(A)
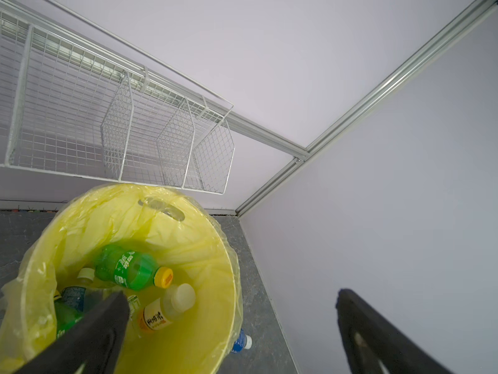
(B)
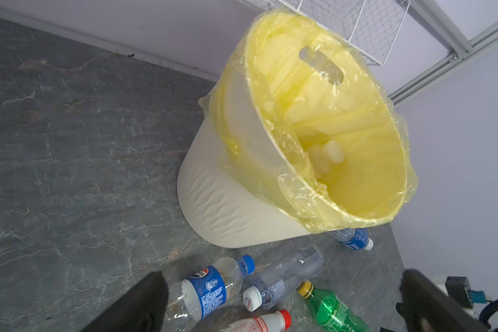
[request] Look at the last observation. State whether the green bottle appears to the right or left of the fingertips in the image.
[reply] right
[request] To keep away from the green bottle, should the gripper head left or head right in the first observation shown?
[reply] right
